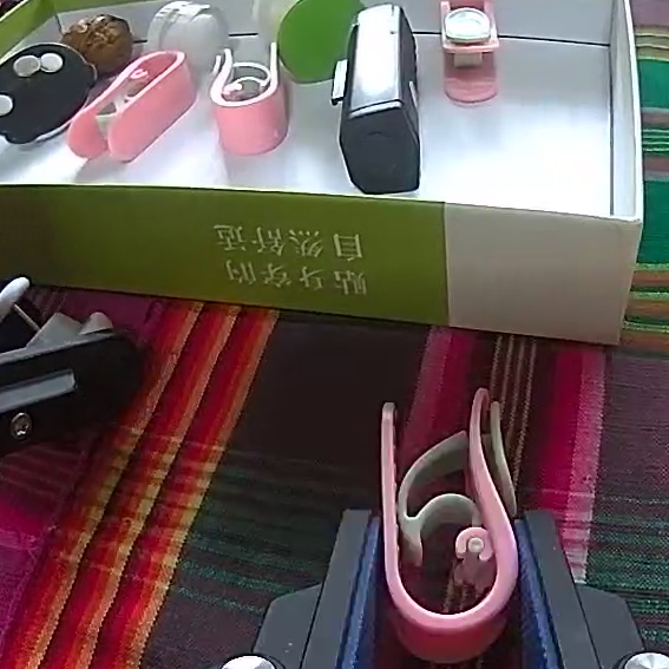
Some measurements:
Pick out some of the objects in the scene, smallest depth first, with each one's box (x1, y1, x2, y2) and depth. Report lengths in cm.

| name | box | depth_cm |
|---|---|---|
| black rectangular object | [334, 5, 421, 194] | 18.1 |
| brown ball | [63, 14, 136, 77] | 24.2 |

